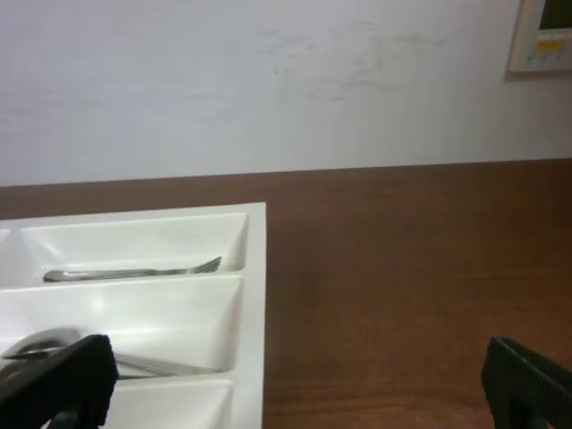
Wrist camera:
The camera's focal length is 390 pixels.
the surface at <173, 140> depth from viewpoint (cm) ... 60
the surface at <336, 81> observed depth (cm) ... 56
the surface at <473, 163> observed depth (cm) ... 61
